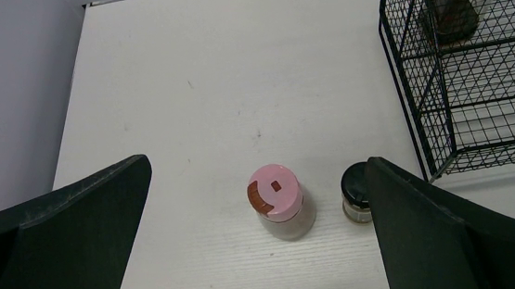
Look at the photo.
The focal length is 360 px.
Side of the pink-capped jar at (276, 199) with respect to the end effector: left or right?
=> Right, as far as I can tell.
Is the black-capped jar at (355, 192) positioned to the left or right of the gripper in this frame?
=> Right, judging by the image.
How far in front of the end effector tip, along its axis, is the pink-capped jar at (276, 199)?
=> The pink-capped jar at (276, 199) is 66mm ahead.
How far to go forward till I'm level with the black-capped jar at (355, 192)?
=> Roughly 68mm.
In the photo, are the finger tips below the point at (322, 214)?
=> No.
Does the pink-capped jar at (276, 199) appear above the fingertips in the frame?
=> No.
